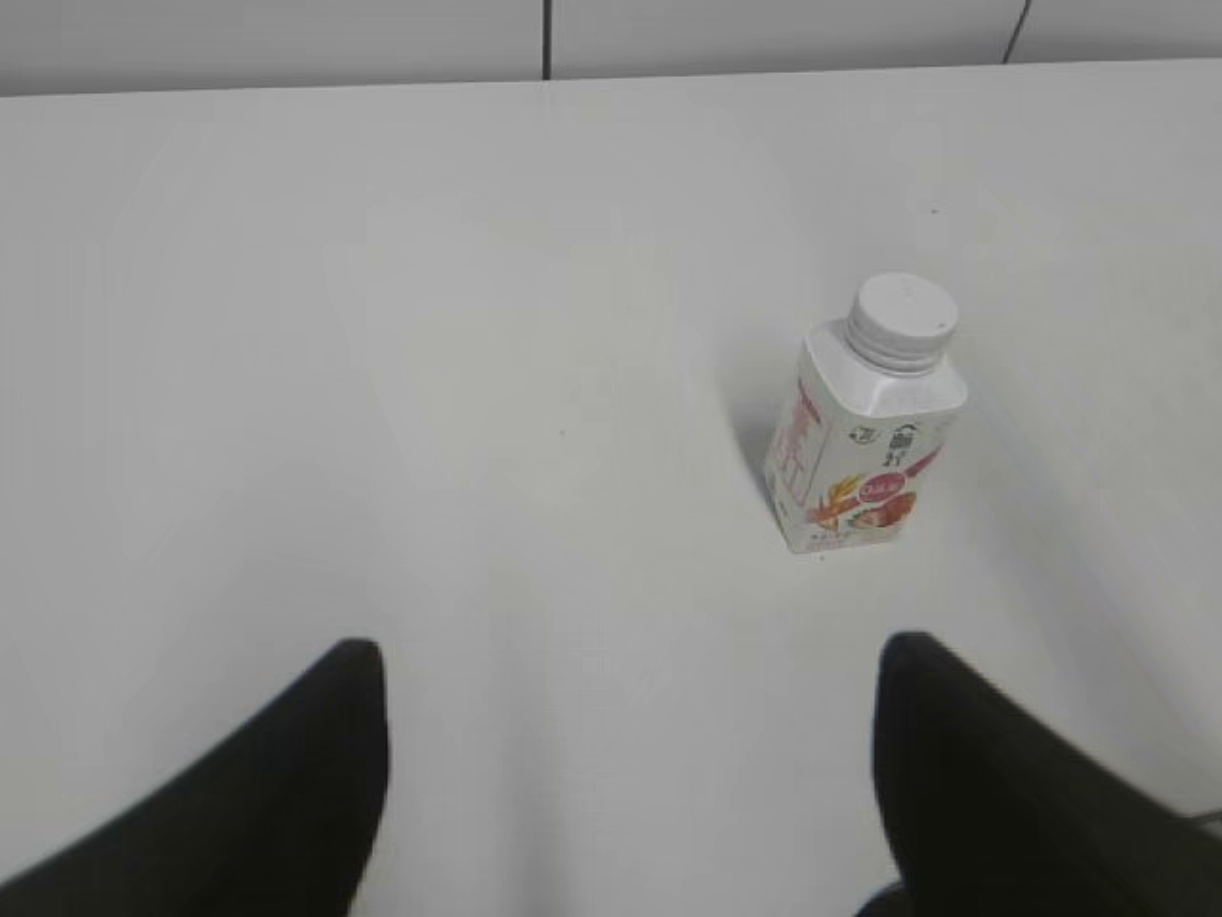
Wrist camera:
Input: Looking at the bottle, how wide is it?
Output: About 5.2 centimeters
